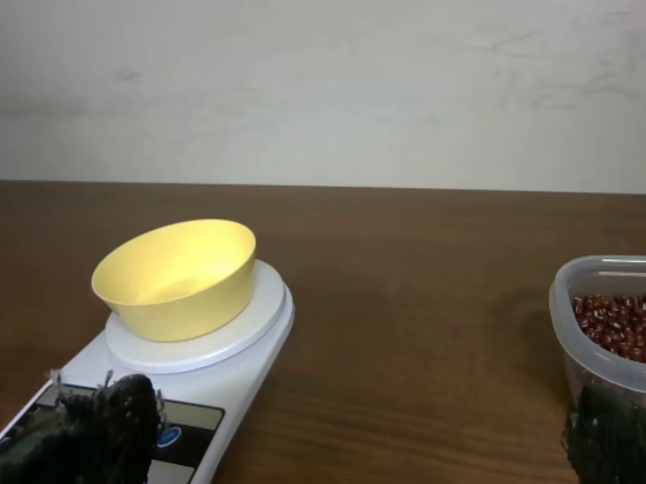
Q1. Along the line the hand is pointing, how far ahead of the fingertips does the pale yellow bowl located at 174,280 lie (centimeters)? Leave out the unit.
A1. 26.0

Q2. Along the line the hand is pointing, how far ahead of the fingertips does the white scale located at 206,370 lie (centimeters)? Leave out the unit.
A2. 17.3

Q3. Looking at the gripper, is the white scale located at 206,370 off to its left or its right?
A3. left

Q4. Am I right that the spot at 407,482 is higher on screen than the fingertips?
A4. no

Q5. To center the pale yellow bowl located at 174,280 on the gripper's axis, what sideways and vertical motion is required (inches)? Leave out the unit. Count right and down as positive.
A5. (-6.8, 4.7)

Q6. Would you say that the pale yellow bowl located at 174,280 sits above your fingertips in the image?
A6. yes

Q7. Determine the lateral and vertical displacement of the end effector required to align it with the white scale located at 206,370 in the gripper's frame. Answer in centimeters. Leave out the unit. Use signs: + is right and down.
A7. (-11.7, 14.3)

